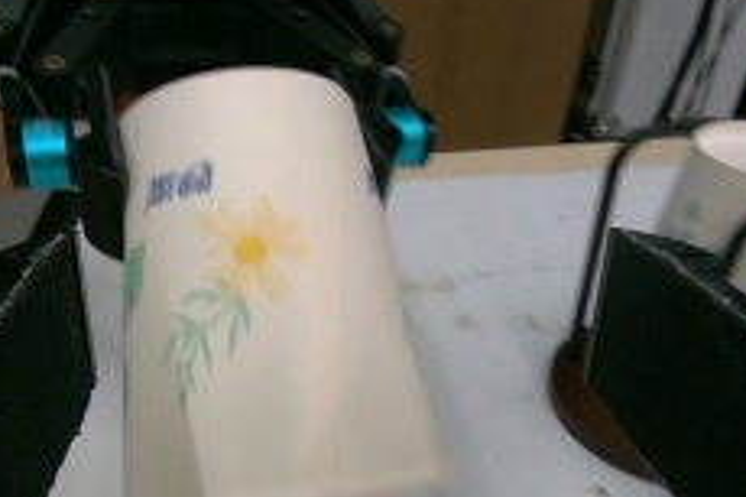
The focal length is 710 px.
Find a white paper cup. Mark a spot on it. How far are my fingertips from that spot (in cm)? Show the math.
Where the fingertips would meet: pixel (340, 355), depth ≈ 11.2 cm
White paper cup: pixel (277, 420), depth ≈ 11.4 cm
Ahead = object depth − fingertip depth = 11.4 − 11.2 = 0.2 cm
Right of the fingertips ≈ -1.0 cm
Down from the fingertips ≈ 1.1 cm
Straight-line distance = √(ahead² + right² + down²) = √(0.2² + (-1.0)² + 1.1²) = 1.5 cm
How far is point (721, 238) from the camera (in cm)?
26.1
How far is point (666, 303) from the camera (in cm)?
8.7
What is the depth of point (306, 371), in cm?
11.6
